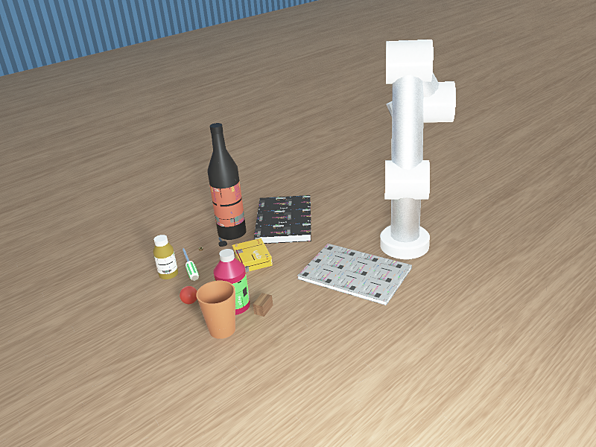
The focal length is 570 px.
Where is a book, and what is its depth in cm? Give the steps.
Position in the image: (355, 273)
Endpoints: (312, 259), (399, 285)
Apparent span = √((399 − 312)² + (285 − 259)²) = 91 px
Actual span ≈ 22.0 cm
Depth = focal length × actual span / apparent span = 570 × 22.0 / 91 = 137.8 cm
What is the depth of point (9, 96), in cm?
275.4
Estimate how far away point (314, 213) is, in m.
1.57
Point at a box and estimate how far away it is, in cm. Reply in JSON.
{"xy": [252, 255], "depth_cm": 136.4}
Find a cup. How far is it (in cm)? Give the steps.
Position in the image: (219, 312)
Endpoints: (215, 281), (215, 337)
Apparent span = 337 − 281 = 56 px
Actual span ≈ 11.4 cm
Depth = focal length × actual span / apparent span = 570 × 11.4 / 56 = 116.0 cm
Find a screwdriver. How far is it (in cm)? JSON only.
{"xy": [191, 268], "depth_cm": 134.5}
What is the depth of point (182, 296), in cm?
124.1
